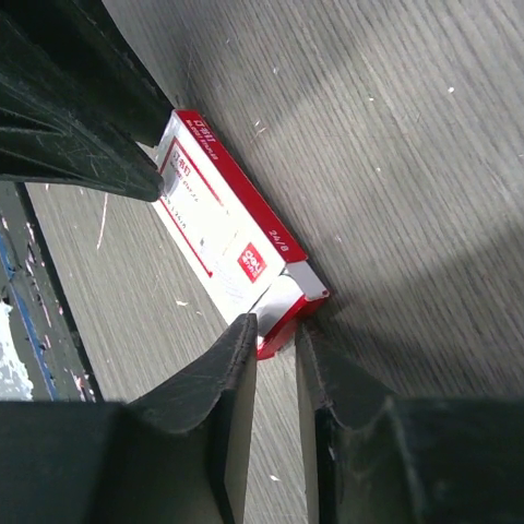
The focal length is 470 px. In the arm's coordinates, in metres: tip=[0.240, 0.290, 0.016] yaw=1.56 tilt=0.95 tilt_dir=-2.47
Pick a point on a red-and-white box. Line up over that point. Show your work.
Red-and-white box: at (242, 251)
Going straight down, the gripper lands at: (274, 324)
Error right in the picture ~ -0.008 m
Error up in the picture ~ 0.024 m
Picture right, in the arm's axes = (cos(yaw), sin(yaw)) = (cos(1.56), sin(1.56)) = (0.011, 1.000)
Picture up, in the arm's axes = (-sin(yaw), cos(yaw)) = (-1.000, 0.011)
Move = error right * picture right + error up * picture up = -0.008 * (0.011, 1.000) + 0.024 * (-1.000, 0.011) = (-0.024, -0.008) m
Goal = tip + move = (0.240, 0.290) + (-0.024, -0.008) = (0.216, 0.282) m
Length of the move = sqrt((-0.024)**2 + (-0.008)**2) = 0.025 m
Lined up to begin with (within 0.02 m)? 0.025 >= 0.02, so no
